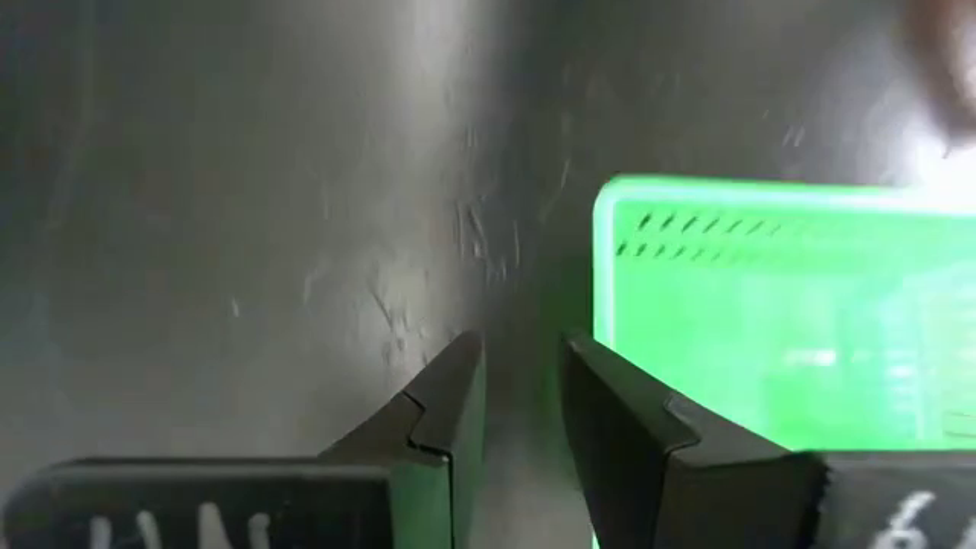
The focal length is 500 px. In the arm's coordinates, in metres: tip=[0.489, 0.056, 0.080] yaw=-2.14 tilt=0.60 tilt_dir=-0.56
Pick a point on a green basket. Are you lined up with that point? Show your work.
Green basket: at (784, 292)
Spot straight below the gripper: (516, 369)
Gap right in the picture ≈ 0.109 m
Gap up in the picture ≈ 0.030 m
Picture right, in the arm's axes = (cos(yaw), sin(yaw)) = (cos(-2.14), sin(-2.14)) = (-0.539, -0.842)
Picture up, in the arm's axes = (-sin(yaw), cos(yaw)) = (0.842, -0.539)
Move = gap right × picture right + gap up × picture up = 0.109 × (-0.539, -0.842) + 0.030 × (0.842, -0.539) = (-0.033, -0.108) m
Target = tip + move = (0.489, 0.056) + (-0.033, -0.108) = (0.456, -0.052) m
Length of the move = √((-0.033)² + (-0.108)²) = 0.113 m
Lined up (within 0.02 m)? 0.113 ≥ 0.02, so no
